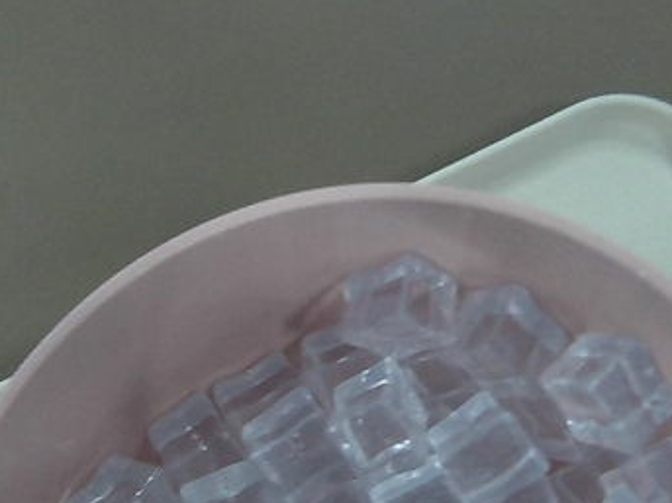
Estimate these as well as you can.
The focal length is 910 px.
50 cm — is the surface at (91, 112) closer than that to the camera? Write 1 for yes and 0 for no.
1
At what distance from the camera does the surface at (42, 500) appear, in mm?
~224 mm
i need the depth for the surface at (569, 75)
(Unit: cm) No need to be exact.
~31 cm
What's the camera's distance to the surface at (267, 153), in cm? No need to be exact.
~31 cm
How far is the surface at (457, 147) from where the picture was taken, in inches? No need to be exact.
~12 in
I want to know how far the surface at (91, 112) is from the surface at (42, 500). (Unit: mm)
~142 mm
